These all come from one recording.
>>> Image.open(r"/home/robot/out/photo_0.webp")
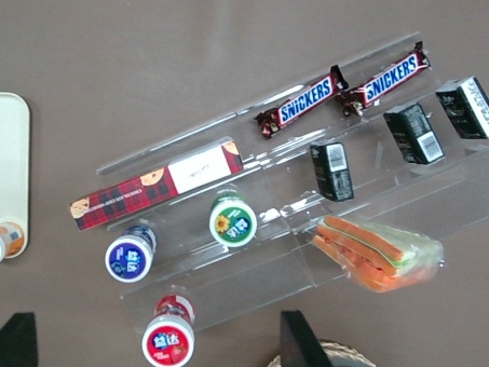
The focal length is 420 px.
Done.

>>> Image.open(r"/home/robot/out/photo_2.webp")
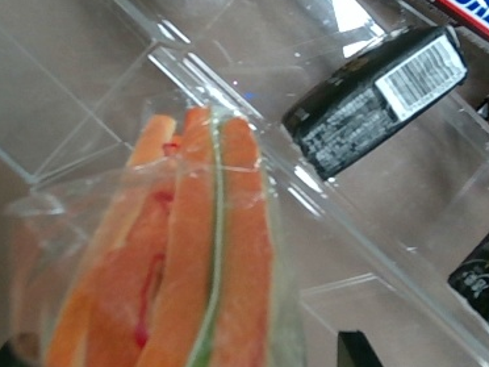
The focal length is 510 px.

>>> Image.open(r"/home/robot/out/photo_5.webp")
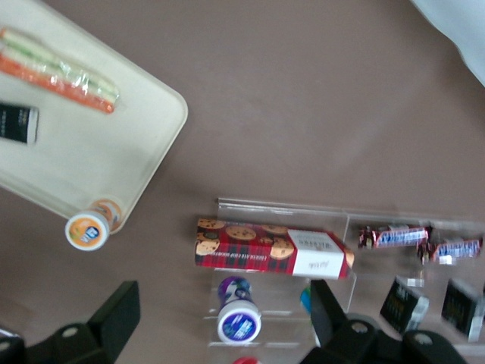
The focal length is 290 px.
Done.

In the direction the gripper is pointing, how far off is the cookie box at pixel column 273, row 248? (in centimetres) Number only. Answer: 25.7
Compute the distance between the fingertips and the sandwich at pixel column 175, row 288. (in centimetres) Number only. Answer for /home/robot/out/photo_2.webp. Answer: 4.5
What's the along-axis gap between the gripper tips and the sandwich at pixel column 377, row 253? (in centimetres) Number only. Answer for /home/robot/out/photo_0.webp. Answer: 25.3
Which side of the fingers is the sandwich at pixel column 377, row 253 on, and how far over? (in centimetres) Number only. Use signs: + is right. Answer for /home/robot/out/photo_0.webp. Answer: 19.7
